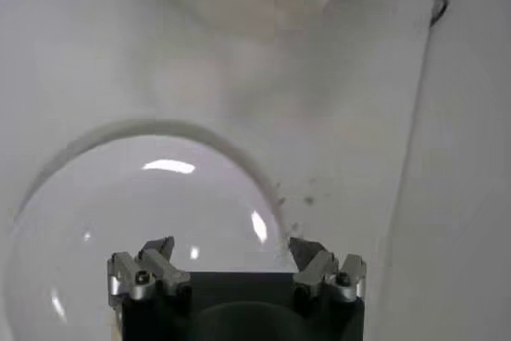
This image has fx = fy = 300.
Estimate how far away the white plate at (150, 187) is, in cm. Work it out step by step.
Actual size ≈ 30.1 cm
Opposite edges: (5, 279), (257, 185)
Apparent size = √((257 − 5)² + (279 − 185)²) = 269 px
Depth = focal length × actual size / apparent size = 300 × 30.1 / 269 = 33.6 cm
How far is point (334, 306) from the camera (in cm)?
14.4
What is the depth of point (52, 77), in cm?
34.9
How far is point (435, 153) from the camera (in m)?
0.409
